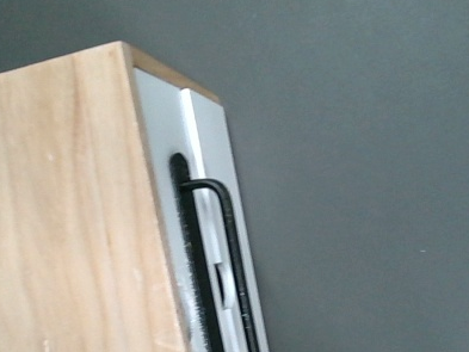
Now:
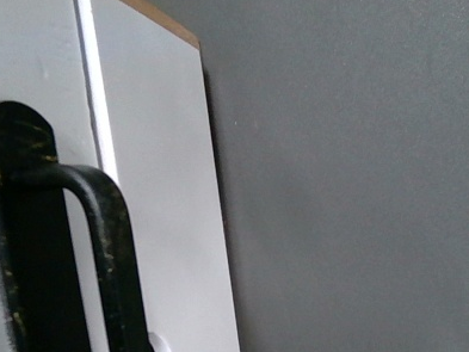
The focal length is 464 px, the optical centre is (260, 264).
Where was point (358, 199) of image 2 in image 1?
[320, 189]
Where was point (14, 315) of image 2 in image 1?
[187, 244]
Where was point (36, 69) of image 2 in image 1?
[178, 135]
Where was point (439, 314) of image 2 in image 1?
[369, 251]
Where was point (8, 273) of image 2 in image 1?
[185, 226]
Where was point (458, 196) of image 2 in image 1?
[375, 184]
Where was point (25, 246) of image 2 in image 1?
[187, 214]
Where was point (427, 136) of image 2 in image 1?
[356, 152]
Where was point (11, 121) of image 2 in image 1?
[178, 160]
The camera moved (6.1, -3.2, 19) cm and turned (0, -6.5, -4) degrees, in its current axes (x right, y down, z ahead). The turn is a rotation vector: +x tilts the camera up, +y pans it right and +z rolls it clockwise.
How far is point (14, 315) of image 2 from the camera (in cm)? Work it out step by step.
Match in image 1: (187, 244)
Lens distortion: small
Corrected for the turn = (187, 244) rotated by (0, 6.5, 4) degrees = (242, 241)
Shift in x = 242 − 14 = 228 px
Pixels from centre = 242 − 260 = -18 px
Depth = (focal length × move right − pixels from centre × move ahead) / shift = (464 × 6.1 − (-18) × 19) / 228 = (2830.4 − (-342)) / 228 = 3172.4 / 228 = 13.9 cm
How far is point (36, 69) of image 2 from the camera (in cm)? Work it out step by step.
Match in image 1: (178, 135)
Lens distortion: small
Corrected for the turn = (178, 135) rotated by (0, 6.5, 4) degrees = (240, 133)
Shift in x = 240 − 36 = 204 px
Pixels from centre = 240 − 260 = -20 px
Depth = (focal length × move right − pixels from centre × move ahead) / shift = (464 × 6.1 − (-20) × 19) / 204 = (2830.4 − (-380)) / 204 = 3210.4 / 204 = 15.7 cm
